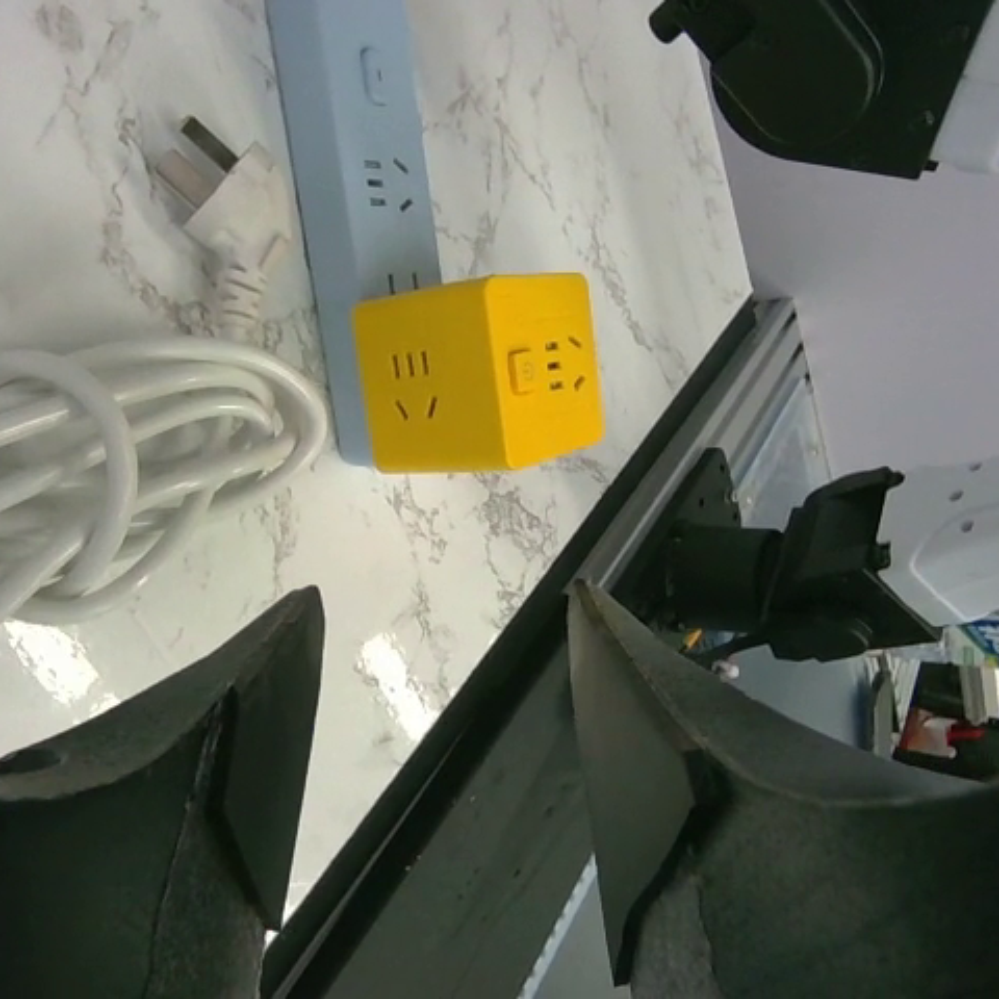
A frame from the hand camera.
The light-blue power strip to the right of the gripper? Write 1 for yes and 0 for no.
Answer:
0
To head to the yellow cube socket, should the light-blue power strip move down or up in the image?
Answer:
down
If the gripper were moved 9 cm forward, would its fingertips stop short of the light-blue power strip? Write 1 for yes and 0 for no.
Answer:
1
